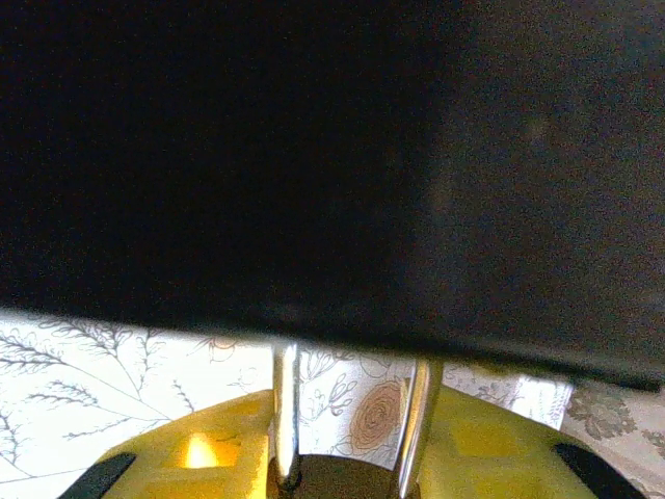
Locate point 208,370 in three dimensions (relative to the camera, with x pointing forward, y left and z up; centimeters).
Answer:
(13.4, 4.2, -4.0)

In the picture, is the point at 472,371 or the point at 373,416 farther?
the point at 472,371

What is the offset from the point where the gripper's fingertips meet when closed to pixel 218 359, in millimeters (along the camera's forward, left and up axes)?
(41, 41, -2)

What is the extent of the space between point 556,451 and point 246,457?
0.047 m

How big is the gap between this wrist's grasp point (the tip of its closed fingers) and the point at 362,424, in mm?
119

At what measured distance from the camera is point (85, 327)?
0.105 metres

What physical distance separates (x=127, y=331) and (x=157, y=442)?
0.056m

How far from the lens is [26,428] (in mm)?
103

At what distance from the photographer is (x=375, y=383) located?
19.8 cm

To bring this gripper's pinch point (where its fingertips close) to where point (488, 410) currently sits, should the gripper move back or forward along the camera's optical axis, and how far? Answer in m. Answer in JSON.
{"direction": "back", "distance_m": 0.021}

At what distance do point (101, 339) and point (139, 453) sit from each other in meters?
0.057

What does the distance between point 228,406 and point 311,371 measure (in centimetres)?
9.1

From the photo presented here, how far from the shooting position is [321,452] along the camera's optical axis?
7.25 inches

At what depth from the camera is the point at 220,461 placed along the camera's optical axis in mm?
68

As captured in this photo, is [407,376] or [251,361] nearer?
[251,361]

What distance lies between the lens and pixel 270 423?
72 millimetres

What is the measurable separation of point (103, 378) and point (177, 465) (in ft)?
0.215

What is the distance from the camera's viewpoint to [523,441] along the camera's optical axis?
0.063m

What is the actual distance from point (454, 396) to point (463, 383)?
0.202 m

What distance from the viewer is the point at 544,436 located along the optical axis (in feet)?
0.212

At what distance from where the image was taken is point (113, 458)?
0.202 feet

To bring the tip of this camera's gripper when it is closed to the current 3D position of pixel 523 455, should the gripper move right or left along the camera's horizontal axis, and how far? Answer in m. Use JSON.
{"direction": "right", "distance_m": 0.026}

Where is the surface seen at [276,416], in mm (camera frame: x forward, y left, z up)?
(74, 11, -30)

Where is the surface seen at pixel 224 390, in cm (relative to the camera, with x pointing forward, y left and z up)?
(14.0, 3.9, -4.9)

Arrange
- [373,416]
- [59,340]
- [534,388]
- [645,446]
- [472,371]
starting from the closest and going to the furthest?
[59,340] → [373,416] → [472,371] → [534,388] → [645,446]

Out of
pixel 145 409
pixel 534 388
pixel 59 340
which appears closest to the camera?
pixel 59 340

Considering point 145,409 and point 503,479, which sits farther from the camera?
point 145,409
